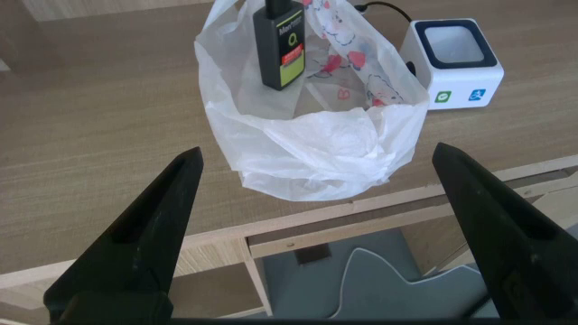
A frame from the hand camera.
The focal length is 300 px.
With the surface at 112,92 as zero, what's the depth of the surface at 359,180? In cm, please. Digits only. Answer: -13.8
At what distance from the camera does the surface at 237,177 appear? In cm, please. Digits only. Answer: 32.4
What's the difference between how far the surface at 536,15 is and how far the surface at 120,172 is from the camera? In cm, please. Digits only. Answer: 22.5
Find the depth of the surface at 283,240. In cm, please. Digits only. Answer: 39.1
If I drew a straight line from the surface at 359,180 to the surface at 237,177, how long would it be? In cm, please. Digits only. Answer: 13.4
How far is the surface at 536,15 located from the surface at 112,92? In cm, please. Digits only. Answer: 74.8
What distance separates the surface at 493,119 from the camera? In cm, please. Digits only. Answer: 38.6
